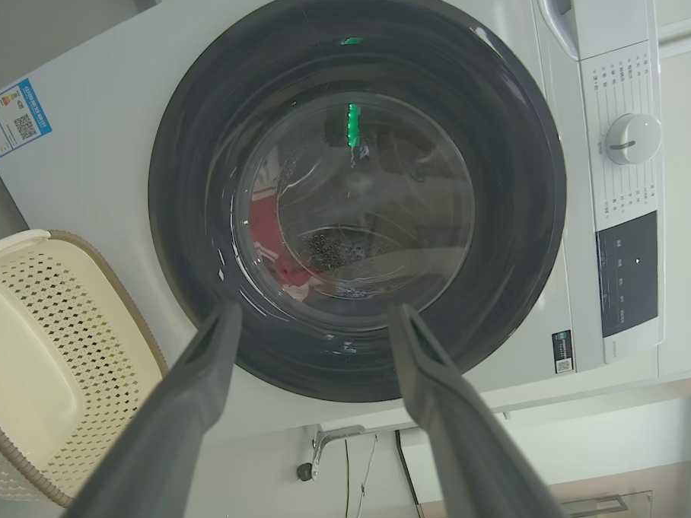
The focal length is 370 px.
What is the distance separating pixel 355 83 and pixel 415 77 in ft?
0.196

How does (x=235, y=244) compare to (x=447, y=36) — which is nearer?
(x=447, y=36)

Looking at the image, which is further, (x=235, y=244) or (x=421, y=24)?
(x=235, y=244)

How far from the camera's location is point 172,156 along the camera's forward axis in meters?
0.373

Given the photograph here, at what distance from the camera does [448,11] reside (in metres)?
0.337

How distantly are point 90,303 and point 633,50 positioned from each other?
633mm

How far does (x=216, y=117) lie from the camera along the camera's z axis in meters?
0.380

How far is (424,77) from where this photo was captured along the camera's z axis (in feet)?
1.227

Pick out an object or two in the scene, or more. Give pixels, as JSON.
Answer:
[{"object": "door", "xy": [518, 183]}]

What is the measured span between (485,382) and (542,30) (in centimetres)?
38.5

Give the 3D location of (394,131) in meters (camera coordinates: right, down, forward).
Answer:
(0.053, -0.140, 0.419)

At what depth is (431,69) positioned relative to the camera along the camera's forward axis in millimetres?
366

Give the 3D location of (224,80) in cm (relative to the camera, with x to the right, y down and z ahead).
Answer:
(-11.9, -17.7, 36.4)

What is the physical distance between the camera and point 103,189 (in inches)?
16.03

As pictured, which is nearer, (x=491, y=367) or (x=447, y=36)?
(x=447, y=36)

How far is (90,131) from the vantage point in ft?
1.274

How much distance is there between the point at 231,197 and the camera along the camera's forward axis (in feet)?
1.429

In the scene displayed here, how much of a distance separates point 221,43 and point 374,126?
17.4cm
